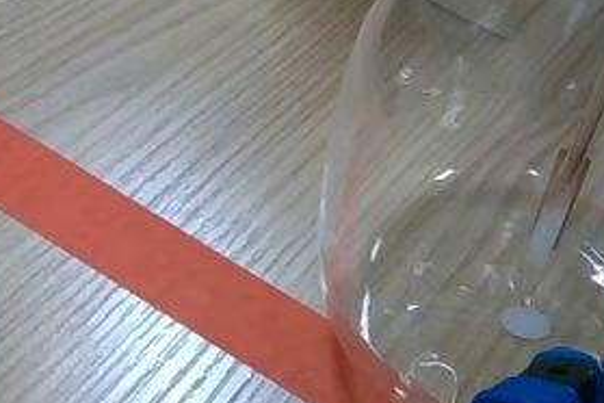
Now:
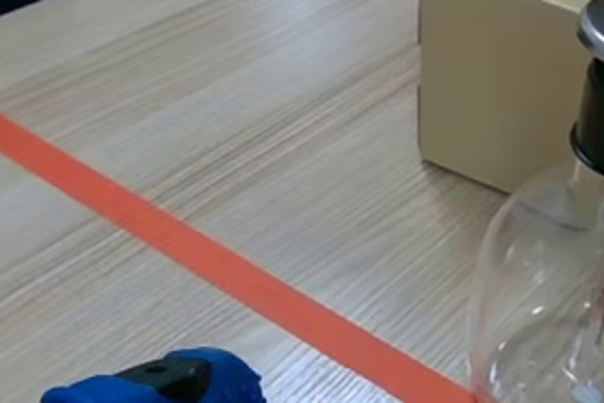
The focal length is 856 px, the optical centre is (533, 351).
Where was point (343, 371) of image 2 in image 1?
[92, 280]
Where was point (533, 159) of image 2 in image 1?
out of view
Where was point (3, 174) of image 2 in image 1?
out of view
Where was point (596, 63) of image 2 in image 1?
out of view
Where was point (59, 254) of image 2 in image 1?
out of view
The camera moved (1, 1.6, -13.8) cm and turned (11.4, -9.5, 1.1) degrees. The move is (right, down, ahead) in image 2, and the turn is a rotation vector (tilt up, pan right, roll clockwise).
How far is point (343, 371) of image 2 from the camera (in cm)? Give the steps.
Match in image 1: (92, 280)
Lens distortion: small
Corrected for the turn = (92, 280) rotated by (-11.4, 9.5, -1.1) degrees = (258, 457)
Shift in y = 457 - 371 = 86 px
Pixels from centre = 457 - 351 = 106 px
Depth = (focal length × move down - pixels from centre × move ahead) / shift = (856 × 1.6 - 106 × (-13.8)) / 86 = (1369.6 - (-1462.8)) / 86 = 2832.4 / 86 = 32.9 cm
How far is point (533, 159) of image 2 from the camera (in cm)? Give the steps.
Match in image 1: out of view, so can't triangulate
Depth ≈ 40.4 cm
